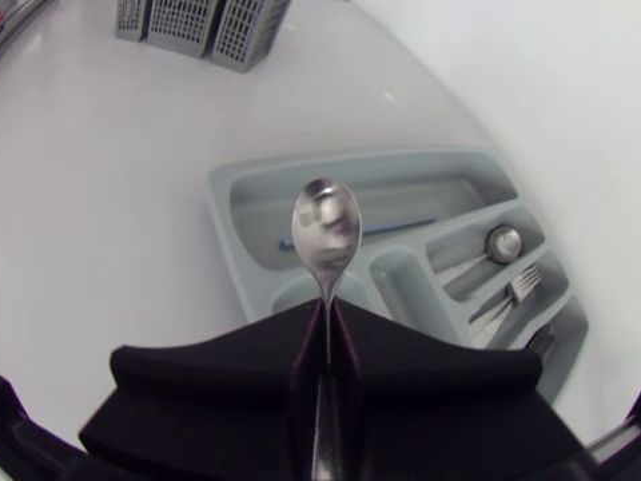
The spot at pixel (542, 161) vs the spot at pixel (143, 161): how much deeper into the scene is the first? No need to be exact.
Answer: 264 millimetres
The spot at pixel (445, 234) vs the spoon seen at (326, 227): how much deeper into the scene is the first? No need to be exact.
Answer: 118 millimetres
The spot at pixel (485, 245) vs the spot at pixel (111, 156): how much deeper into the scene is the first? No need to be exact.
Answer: 131 millimetres
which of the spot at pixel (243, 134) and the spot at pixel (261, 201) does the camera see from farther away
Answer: the spot at pixel (243, 134)
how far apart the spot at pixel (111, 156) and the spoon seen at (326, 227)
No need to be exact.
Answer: 201 millimetres
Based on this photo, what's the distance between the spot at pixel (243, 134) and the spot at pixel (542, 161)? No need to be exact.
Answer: 556 millimetres
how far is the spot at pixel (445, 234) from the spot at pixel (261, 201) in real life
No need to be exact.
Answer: 145 millimetres
